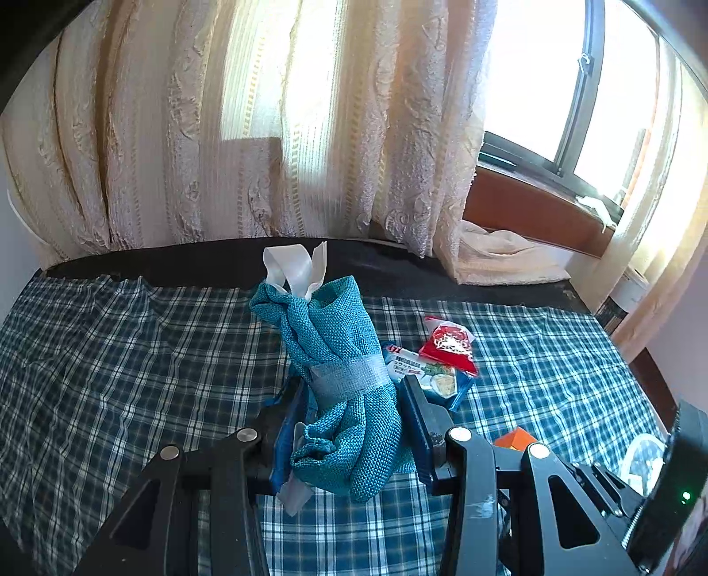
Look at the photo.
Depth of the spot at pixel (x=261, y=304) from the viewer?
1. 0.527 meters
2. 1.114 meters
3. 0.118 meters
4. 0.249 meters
3. 0.118 meters
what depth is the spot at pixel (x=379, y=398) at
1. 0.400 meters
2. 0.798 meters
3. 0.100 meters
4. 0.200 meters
3. 0.100 meters
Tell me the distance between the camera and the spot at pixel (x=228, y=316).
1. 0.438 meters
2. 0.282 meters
2. 0.282 meters
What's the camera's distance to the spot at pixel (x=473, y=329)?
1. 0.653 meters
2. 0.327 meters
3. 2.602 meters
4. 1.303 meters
2. 0.327 meters
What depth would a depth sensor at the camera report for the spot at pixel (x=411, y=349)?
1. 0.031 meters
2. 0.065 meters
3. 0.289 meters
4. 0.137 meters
3. 0.289 meters
